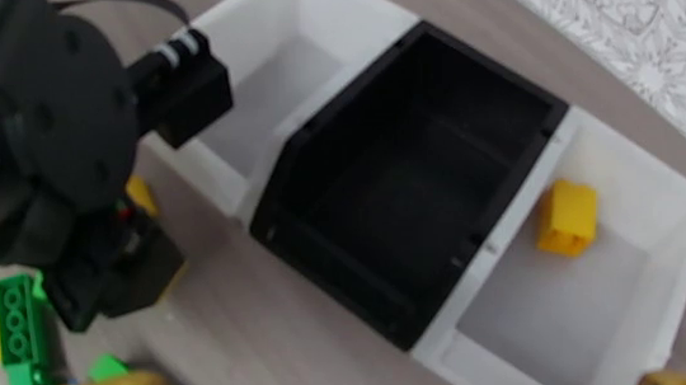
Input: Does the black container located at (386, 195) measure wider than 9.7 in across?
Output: No.
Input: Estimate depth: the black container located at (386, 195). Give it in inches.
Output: 14.6 in.
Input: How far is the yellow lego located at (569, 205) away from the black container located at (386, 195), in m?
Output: 0.126 m.
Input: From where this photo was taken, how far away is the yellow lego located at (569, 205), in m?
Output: 0.345 m.
